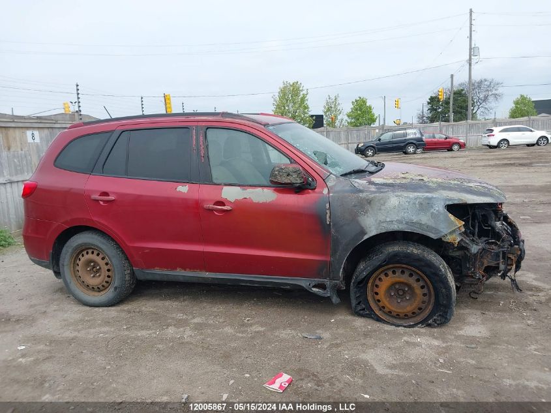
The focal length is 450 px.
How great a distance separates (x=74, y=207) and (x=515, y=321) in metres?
4.28

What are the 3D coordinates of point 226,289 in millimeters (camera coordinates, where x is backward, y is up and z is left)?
(-5035, -924, 546)

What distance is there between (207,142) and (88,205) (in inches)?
54.0

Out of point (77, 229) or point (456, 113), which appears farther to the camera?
point (456, 113)

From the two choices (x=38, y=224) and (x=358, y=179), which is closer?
(x=358, y=179)

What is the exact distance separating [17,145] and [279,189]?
7711mm

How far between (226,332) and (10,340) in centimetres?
196

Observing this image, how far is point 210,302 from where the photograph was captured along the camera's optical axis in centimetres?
470

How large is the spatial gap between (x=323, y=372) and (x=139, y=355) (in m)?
1.48

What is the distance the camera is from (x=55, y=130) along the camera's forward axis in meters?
10.5

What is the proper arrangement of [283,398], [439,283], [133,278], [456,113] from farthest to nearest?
[456,113] → [133,278] → [439,283] → [283,398]

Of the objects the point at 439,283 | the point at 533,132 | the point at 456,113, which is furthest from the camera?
the point at 456,113

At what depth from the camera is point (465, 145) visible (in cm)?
3488

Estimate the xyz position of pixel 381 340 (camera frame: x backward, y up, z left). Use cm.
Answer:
(-371, -110, -87)

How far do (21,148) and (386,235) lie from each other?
8.47 meters

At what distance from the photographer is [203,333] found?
3.99 m

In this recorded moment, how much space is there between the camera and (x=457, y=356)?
11.2 feet

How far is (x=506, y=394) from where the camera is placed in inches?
115

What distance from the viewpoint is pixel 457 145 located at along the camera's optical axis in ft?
99.0

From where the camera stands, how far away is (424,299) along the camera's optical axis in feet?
12.7

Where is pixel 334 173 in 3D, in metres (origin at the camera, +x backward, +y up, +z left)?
(-4.01, 0.29, -0.53)

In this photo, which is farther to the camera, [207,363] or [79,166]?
[79,166]

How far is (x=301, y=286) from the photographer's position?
4039 millimetres
